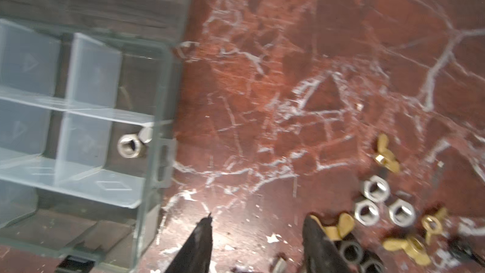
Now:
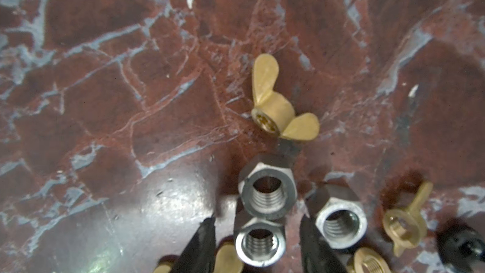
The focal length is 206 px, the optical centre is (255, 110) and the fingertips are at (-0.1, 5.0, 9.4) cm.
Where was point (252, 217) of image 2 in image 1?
[366, 200]
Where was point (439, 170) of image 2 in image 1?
[450, 204]
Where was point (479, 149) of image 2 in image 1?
[469, 199]
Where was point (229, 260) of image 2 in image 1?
[347, 220]
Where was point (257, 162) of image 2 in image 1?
[372, 176]
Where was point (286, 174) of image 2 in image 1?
[386, 184]
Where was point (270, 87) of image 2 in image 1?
[385, 146]
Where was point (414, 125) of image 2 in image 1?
[440, 180]
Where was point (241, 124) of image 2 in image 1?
[366, 158]
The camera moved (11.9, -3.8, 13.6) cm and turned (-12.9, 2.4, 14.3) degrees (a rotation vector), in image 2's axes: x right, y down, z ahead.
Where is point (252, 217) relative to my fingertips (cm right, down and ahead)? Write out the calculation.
In image 1: (366, 200)
Lens distortion: small
Corrected for the turn = (366, 200) rotated by (12.9, -2.4, -14.3) degrees = (361, 122)
Shift in x = 361 − 252 = 109 px
Pixels from centre = 361 − 255 = 106 px
Depth = (focal length × move right − pixels from centre × move ahead) / shift = (206 × 11.9 − 106 × 13.6) / 109 = (2451.4 − 1441.6) / 109 = 1009.8 / 109 = 9.3 cm
Right of the camera ≈ -0.1 cm
Down from the camera ≈ 4.5 cm
From the fingertips = (right, down, depth) − fingertips = (-0.1, 4.5, 9.3) − (-0.1, 5.0, 9.4) = (0.0, -0.5, -0.1) cm
Between the fingers? yes
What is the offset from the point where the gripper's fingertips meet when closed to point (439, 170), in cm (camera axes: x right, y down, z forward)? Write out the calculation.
In image 1: (450, 204)
Lens distortion: small, but non-square pixels can throw off triangulation
Estimated depth ≈ 10.1 cm
Right of the camera ≈ 9.1 cm
Down from the camera ≈ 2.8 cm
From the fingertips = (right, down, depth) − fingertips = (9.1, 2.8, 10.1) − (-0.1, 5.0, 9.4) = (9.2, -2.2, 0.7) cm
Between the fingers? no
